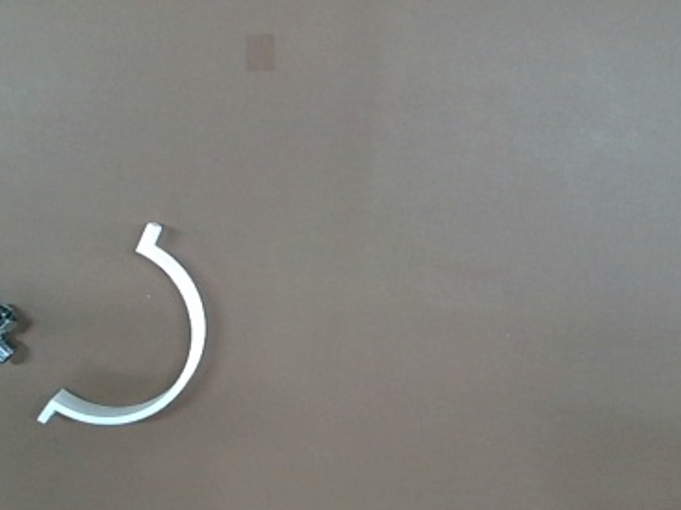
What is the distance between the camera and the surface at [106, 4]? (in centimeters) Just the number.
58.6
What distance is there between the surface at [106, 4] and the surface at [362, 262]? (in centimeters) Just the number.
30.0
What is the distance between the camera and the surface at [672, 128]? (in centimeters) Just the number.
60.5
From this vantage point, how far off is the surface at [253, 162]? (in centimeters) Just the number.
60.0
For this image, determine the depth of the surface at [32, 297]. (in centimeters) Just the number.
60.6
